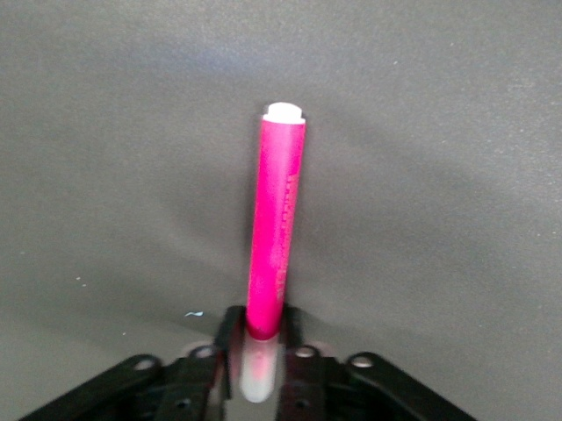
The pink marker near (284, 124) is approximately 0.015 meters in width.
